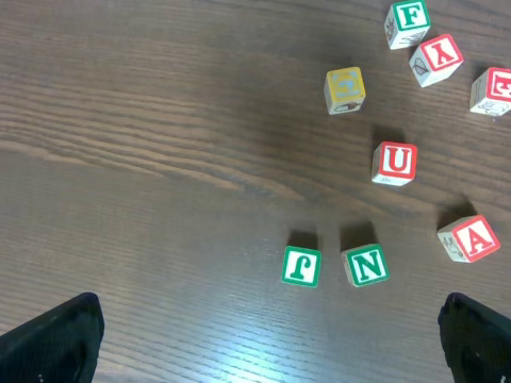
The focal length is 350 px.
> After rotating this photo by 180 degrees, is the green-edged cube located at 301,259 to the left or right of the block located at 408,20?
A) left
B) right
B) right
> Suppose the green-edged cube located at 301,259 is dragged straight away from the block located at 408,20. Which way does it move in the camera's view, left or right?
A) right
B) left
B) left
